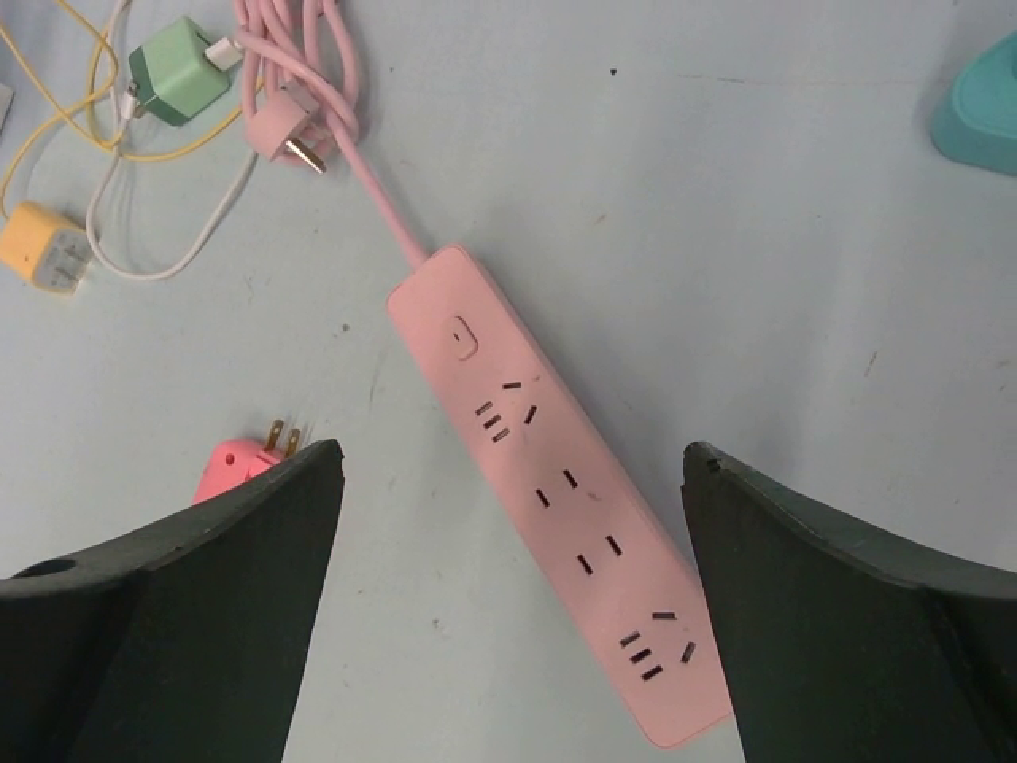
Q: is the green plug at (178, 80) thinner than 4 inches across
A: yep
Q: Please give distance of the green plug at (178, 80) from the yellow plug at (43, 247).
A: approx. 5 inches
